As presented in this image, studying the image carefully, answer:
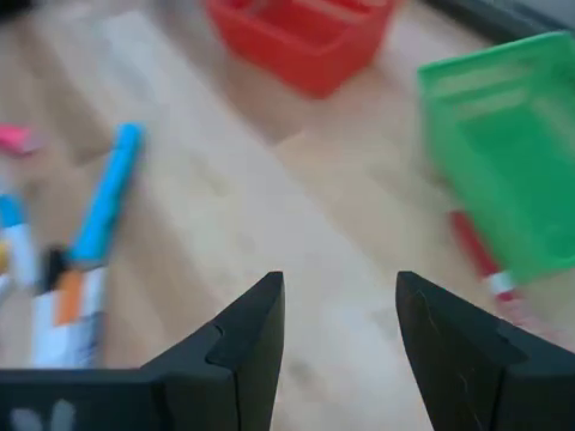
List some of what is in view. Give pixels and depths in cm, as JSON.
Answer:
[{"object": "green basket", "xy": [552, 156], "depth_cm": 26.9}, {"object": "red marker", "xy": [479, 259], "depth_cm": 23.1}]

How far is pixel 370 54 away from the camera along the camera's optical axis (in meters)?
0.34

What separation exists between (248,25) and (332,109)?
0.09 metres

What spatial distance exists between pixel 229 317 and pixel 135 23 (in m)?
0.44

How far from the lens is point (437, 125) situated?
0.803 feet

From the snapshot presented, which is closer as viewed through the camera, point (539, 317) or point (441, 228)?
point (539, 317)

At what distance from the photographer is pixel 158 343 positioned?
0.24m

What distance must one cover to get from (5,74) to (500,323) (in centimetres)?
48.6

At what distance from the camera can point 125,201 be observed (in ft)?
0.97

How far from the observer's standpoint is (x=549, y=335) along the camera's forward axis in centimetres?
21.0

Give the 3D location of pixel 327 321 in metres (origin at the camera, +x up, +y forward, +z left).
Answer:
(-0.063, 0.230, -0.024)

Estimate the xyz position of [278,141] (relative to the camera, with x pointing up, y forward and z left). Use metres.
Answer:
(0.058, 0.309, 0.007)

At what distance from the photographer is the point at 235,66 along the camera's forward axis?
0.36 metres

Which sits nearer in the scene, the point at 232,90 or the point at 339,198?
the point at 339,198

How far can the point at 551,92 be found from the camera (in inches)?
10.63

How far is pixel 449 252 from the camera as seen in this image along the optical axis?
0.24 m

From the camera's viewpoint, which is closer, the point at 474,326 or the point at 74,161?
the point at 474,326

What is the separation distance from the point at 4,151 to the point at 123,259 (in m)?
0.17
